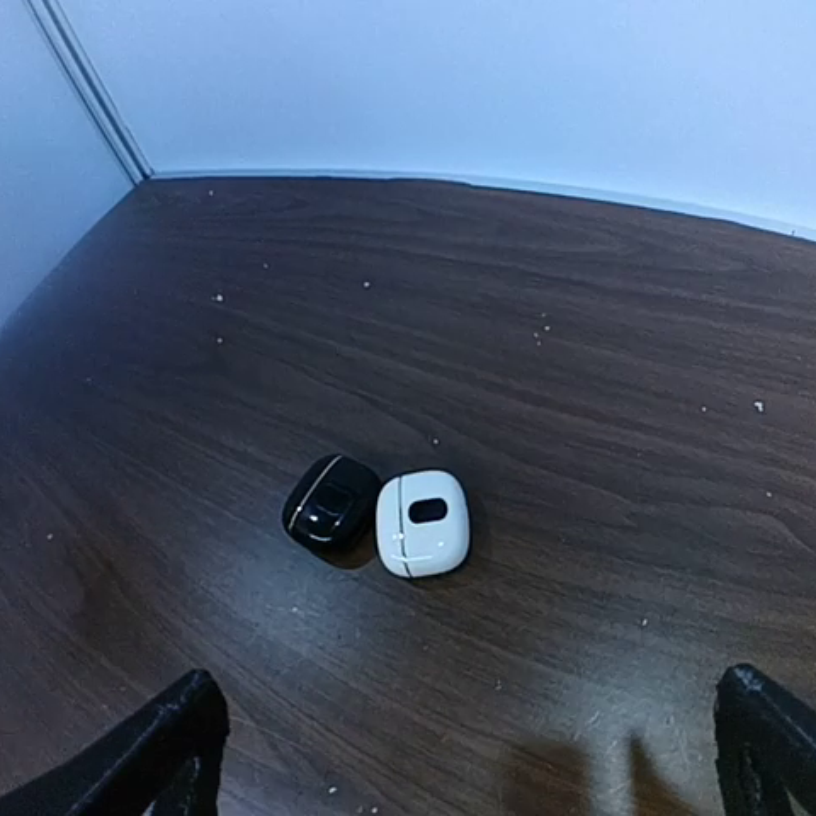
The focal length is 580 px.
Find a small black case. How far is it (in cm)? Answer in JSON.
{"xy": [330, 502], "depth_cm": 28.5}
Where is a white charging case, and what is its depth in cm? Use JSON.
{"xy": [422, 517], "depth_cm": 26.9}
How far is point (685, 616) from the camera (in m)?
0.236
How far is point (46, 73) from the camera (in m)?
0.536
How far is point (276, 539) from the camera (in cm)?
30.3
